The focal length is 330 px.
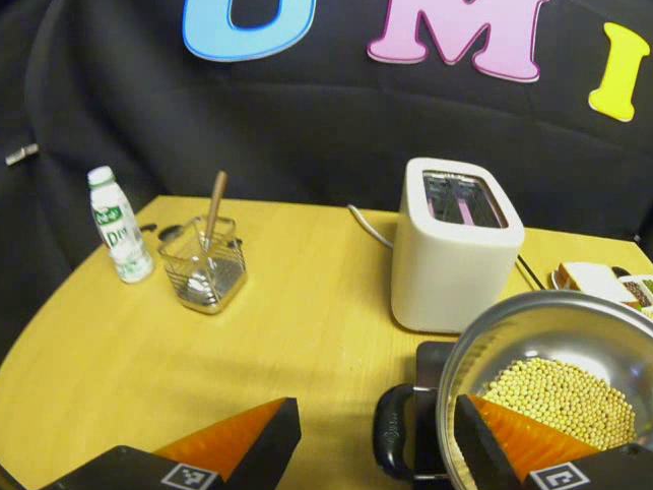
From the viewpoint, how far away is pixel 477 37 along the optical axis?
469mm

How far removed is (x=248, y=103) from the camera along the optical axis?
2.015ft

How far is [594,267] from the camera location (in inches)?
16.06

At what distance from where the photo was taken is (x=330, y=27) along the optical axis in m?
0.501

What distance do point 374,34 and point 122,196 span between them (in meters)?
0.546

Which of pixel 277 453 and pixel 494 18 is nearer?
pixel 277 453

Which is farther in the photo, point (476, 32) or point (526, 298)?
point (476, 32)

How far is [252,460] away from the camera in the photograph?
0.294ft

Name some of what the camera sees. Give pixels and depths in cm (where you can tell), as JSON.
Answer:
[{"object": "steel pot", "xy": [591, 330], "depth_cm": 23.7}, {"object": "white toaster", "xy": [454, 244], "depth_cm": 30.0}, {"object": "bottle", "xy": [119, 239], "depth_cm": 41.6}, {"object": "wire basket", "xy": [203, 267]}]

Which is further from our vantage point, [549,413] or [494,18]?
[494,18]

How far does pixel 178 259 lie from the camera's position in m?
0.372

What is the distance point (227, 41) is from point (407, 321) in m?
0.671

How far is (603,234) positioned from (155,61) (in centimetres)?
129.0

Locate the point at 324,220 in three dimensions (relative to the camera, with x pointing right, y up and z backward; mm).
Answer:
(-5, 54, -623)

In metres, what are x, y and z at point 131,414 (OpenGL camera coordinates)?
(-0.234, -0.211, -0.274)

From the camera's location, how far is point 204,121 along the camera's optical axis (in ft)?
2.093

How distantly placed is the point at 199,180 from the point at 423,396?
686 millimetres

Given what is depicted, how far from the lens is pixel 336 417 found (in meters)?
0.293
